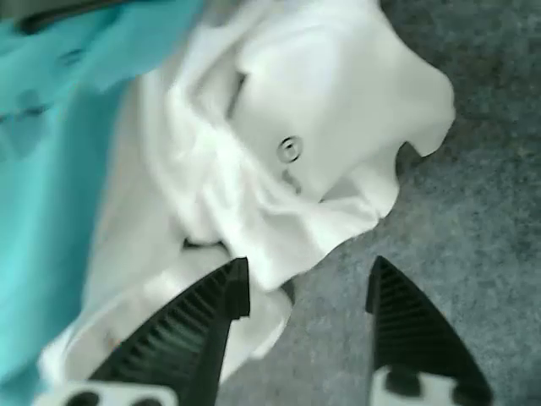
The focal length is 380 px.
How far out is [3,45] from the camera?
0.420 ft

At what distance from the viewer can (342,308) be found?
0.20 m

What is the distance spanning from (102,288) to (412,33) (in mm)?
170

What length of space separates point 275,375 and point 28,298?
0.503ft

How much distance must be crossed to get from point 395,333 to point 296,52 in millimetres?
103

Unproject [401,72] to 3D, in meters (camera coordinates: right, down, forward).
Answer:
(0.049, -0.048, 0.140)

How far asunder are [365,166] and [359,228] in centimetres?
3.0

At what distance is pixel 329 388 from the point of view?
21.5cm

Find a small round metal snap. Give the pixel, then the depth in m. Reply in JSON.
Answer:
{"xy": [289, 150], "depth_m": 0.169}

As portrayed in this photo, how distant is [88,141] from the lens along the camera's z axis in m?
0.12

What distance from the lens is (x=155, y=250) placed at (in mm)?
146

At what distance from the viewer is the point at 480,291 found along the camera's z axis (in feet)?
0.62

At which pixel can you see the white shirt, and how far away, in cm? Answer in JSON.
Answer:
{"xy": [339, 93], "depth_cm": 14.3}

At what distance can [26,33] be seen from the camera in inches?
4.78

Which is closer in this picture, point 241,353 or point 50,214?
point 50,214

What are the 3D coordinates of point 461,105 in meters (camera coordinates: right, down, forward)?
(0.090, -0.046, 0.178)

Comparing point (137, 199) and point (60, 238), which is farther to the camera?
point (137, 199)

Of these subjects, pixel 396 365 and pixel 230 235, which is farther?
pixel 230 235

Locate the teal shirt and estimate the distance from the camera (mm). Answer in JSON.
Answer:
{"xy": [59, 126], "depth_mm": 110}

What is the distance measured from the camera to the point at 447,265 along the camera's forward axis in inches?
7.46
